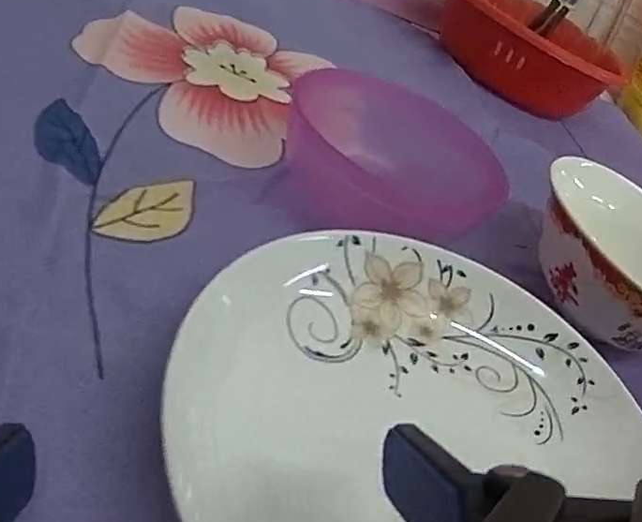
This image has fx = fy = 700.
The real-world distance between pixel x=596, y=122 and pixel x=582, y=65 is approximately 138mm.
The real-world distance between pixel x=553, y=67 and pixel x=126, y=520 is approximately 447mm.
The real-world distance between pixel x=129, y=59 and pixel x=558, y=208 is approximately 218mm.
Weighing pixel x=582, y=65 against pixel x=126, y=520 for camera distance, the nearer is pixel x=126, y=520.
